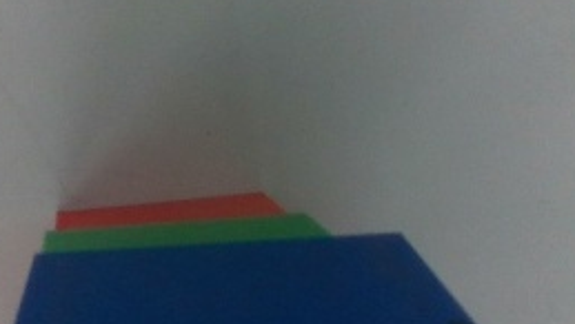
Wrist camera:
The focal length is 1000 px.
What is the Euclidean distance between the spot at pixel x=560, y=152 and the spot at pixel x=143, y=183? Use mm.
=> 102 mm or so.
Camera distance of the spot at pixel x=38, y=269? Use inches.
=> Maybe 5.6 in.
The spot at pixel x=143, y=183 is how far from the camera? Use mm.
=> The spot at pixel x=143, y=183 sits about 234 mm away.
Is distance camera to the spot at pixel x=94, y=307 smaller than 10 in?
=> yep
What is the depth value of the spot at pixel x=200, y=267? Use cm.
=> It's about 14.1 cm away.
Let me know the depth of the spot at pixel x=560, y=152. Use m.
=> I'd say 0.250 m.
